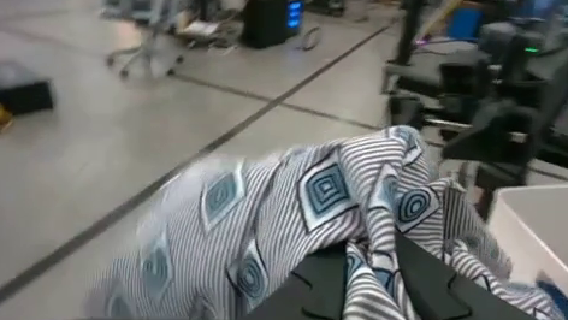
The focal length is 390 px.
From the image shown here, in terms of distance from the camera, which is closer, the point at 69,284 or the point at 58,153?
the point at 69,284

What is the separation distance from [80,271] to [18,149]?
125.5 cm

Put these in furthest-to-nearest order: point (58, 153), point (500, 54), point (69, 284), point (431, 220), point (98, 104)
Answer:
point (98, 104) > point (58, 153) > point (69, 284) > point (500, 54) > point (431, 220)

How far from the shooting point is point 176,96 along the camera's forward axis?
351.2 cm

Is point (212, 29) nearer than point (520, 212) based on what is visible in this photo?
No

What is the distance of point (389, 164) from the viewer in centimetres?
9.5

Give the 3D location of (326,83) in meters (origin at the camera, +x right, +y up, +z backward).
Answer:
(0.455, 0.798, -4.076)

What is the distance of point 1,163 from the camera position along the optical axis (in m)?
2.515

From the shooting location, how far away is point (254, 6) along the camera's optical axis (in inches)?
188.03

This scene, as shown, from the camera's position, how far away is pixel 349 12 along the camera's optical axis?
6143 mm

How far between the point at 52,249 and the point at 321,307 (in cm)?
220.9

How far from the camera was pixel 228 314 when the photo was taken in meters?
0.103

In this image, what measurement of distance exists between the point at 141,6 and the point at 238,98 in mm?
1216

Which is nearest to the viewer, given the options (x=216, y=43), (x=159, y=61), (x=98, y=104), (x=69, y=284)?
(x=69, y=284)

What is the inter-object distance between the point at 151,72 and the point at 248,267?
4117 millimetres

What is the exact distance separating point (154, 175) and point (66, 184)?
1.544 ft

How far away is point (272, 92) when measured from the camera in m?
3.800

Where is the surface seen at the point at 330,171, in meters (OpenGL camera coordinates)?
(0.012, -0.003, -0.102)

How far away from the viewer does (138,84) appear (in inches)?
144.55

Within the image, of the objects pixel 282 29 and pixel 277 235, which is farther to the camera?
pixel 282 29

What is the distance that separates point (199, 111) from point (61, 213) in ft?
4.620

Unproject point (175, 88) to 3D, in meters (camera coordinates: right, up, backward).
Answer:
(-0.971, 0.646, -3.664)

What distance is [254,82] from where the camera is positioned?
3.993m
